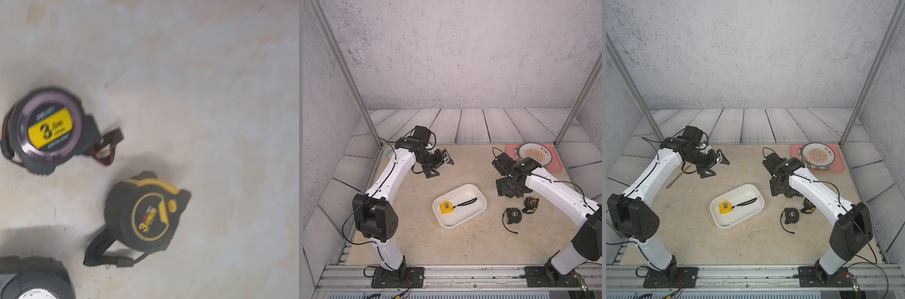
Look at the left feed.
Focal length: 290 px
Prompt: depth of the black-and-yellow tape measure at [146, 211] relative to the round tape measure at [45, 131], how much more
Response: 5.3 centimetres

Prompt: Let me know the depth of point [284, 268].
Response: 39.0 centimetres

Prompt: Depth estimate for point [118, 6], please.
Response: 26.9 centimetres

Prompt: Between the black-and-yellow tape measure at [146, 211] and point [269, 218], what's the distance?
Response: 17.4 centimetres

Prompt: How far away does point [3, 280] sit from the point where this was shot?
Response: 18.8 centimetres

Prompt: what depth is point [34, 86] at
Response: 23.0 centimetres

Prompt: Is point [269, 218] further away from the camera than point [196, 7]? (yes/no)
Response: Yes

